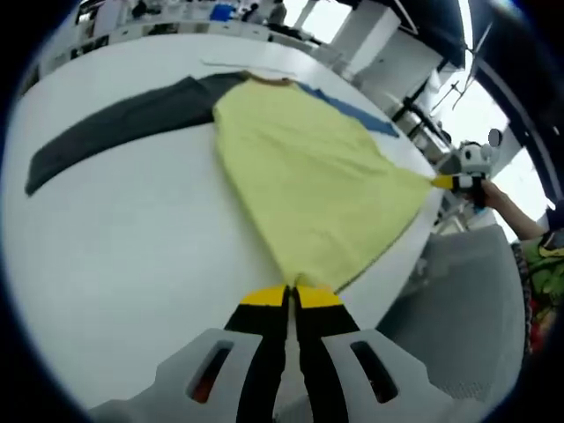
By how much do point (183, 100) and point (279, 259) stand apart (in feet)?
0.852

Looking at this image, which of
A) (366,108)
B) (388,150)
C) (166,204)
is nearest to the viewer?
(166,204)

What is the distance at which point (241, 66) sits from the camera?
369 millimetres

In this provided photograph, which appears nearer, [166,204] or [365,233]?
[166,204]

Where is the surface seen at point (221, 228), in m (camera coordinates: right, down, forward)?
(-0.056, 0.018, 0.148)

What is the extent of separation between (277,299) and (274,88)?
0.382 metres

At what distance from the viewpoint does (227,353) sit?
51mm

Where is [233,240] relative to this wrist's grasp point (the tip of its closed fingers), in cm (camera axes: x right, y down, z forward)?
(-4.4, -2.3, 2.3)

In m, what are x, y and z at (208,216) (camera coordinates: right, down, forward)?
(-0.069, 0.008, 0.148)

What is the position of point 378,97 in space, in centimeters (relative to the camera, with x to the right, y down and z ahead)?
(218.4, -268.0, 364.3)

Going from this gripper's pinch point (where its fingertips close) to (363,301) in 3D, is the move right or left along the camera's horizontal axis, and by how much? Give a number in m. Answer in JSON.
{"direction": "right", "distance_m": 0.078}

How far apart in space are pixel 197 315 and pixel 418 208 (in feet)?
1.212

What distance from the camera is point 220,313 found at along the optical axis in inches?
4.42

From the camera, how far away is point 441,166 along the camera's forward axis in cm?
123.2

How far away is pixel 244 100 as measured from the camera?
0.263 metres

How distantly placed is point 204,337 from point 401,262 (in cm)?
25.0

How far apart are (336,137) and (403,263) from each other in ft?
0.773

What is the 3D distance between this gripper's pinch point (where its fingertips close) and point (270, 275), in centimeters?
2.4

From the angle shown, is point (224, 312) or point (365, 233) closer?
point (224, 312)

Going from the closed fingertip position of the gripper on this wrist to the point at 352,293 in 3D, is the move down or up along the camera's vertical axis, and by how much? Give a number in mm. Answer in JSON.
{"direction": "down", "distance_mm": 35}

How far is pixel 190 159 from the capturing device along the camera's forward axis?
169mm

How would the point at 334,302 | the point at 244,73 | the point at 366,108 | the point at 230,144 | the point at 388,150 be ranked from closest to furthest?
the point at 334,302, the point at 230,144, the point at 244,73, the point at 388,150, the point at 366,108

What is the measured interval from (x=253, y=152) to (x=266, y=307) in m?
0.166

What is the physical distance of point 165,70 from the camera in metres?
0.246

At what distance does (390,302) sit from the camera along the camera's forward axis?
174 mm

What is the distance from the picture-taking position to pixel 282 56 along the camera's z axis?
0.598 metres
